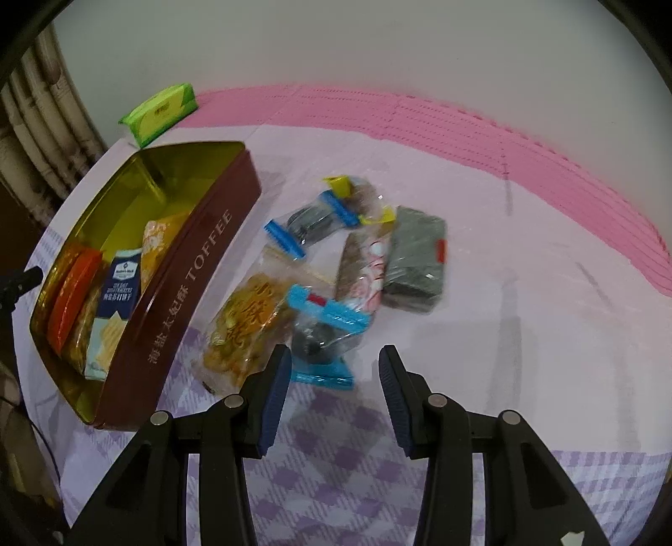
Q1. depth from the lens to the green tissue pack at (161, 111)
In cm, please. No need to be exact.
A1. 29 cm

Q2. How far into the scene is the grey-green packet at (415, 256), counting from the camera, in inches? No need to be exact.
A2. 6 in

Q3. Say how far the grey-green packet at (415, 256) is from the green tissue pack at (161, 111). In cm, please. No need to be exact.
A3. 46 cm

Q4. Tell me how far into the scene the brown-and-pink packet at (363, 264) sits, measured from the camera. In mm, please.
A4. 141 mm

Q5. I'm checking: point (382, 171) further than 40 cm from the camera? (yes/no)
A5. no

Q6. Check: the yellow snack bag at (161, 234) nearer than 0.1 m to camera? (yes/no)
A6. no

